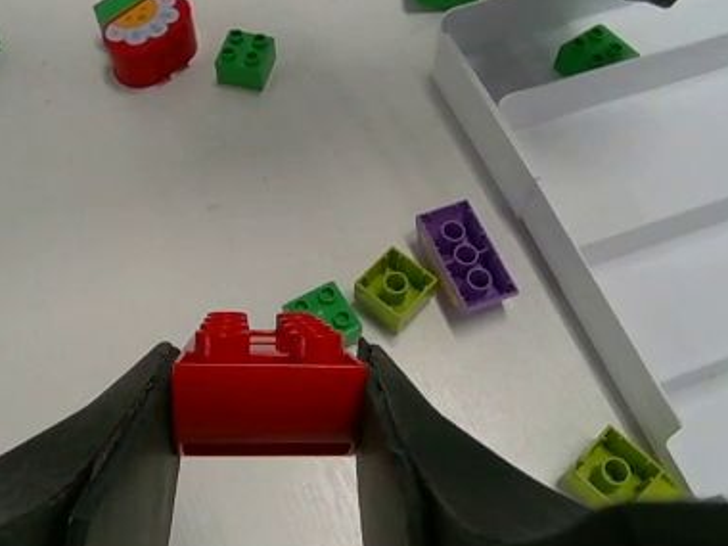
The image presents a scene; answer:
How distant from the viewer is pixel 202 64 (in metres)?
0.50

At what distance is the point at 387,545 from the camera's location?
9.1 centimetres

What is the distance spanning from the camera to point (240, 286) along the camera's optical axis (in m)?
0.42

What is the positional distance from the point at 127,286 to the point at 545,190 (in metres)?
0.24

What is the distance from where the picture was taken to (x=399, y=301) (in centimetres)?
40.7

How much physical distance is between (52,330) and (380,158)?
0.721 ft

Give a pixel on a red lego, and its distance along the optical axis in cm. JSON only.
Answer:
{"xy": [265, 384], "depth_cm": 12.8}

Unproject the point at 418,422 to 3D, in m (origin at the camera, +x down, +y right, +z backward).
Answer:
(0.020, 0.007, -0.103)

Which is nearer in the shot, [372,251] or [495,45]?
[372,251]

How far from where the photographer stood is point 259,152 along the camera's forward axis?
0.47 metres

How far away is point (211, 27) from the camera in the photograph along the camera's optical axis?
520 mm

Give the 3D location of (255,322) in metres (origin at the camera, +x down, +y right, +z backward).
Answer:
(0.027, -0.060, -0.411)

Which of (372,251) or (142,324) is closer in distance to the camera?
(142,324)

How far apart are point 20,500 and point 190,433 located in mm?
57

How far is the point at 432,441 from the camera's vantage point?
9.6 cm

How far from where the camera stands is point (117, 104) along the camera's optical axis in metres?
0.48

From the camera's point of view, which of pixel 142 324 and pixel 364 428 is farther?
pixel 142 324

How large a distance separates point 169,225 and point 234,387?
1.082ft
